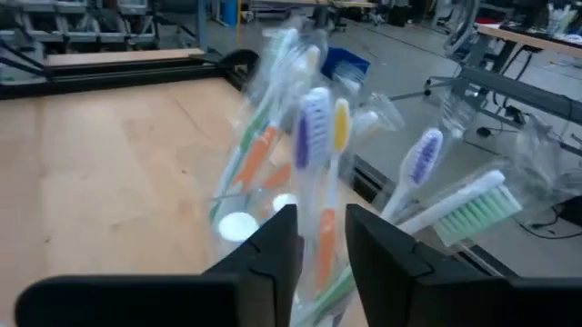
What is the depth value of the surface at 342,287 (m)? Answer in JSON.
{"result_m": 0.155}
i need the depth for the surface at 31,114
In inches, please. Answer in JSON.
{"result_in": 15.5}
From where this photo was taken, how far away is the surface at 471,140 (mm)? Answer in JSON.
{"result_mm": 2348}
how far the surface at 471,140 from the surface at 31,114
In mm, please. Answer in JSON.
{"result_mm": 2659}
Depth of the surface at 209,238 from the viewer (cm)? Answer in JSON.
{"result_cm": 27.4}
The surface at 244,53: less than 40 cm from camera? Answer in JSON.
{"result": false}
